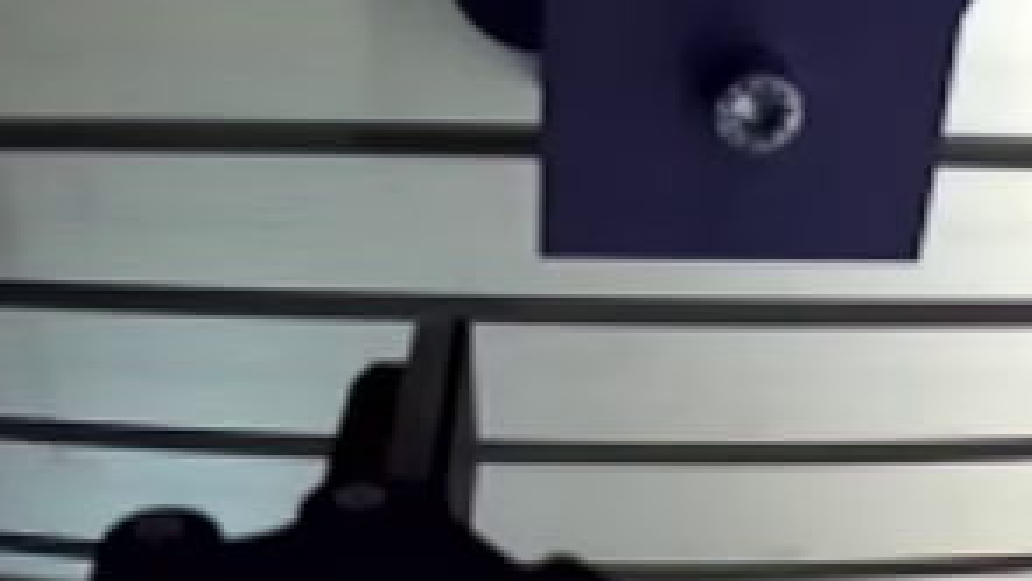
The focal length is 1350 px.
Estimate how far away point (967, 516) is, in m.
0.39
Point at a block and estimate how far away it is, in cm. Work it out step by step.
Pixel: (648, 12)
Edges: (530, 18), (960, 36)
Span in pixels = √((960 − 530)² + (36 − 18)²) = 430 px
True span ≈ 7.6 cm
Depth = focal length × true span ÷ span in pixels = 1350 × 7.6 ÷ 430 = 23.9 cm
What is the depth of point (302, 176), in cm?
32.9
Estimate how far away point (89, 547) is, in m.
0.41
